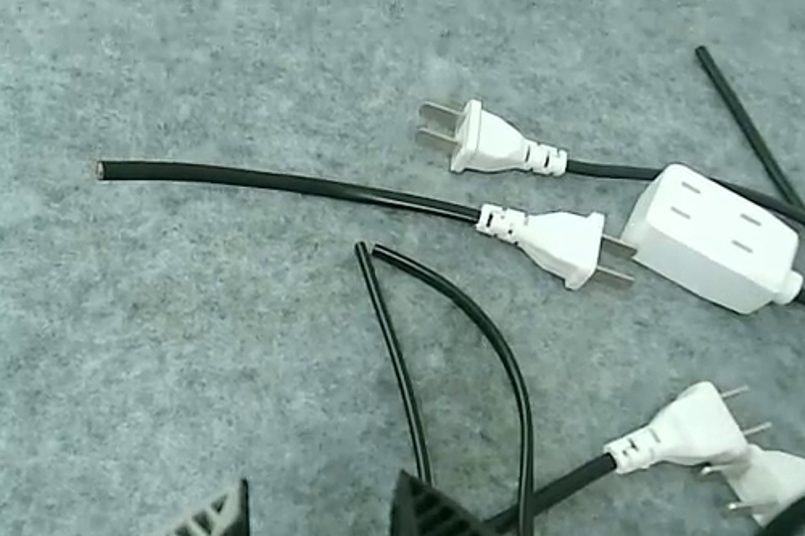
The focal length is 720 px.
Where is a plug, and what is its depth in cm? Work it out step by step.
Pixel: (478, 139)
Endpoints: (491, 171), (493, 114)
Size in the image = √((493 − 491)² + (171 − 114)²) = 57 px
Real size ≈ 1.9 cm
Depth = focal length × real size / size in the image = 720 × 1.9 / 57 = 24.0 cm
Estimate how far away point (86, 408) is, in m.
0.200
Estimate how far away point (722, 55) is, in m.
0.294
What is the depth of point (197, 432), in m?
0.202
